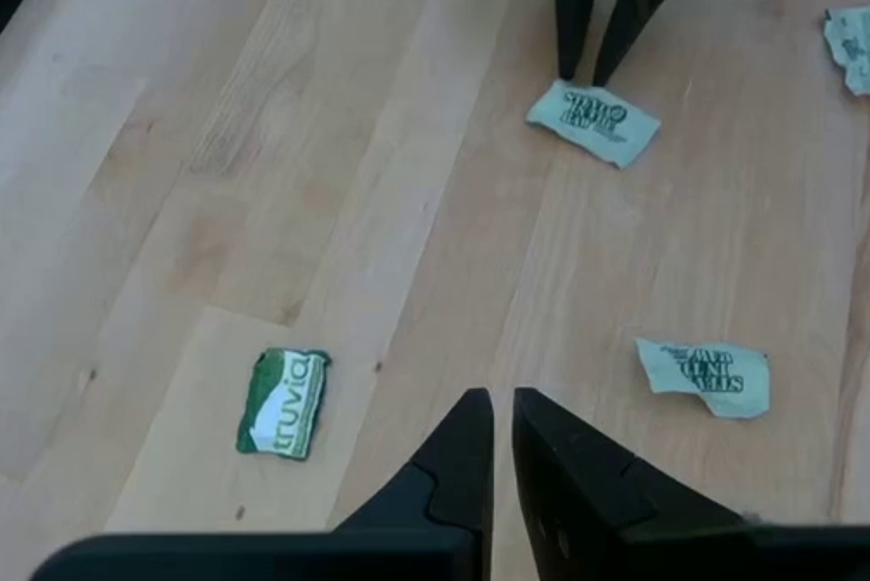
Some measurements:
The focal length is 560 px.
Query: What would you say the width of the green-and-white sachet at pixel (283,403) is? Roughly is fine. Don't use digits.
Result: three centimetres
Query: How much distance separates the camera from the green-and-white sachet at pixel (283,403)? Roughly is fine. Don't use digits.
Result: twenty-four centimetres
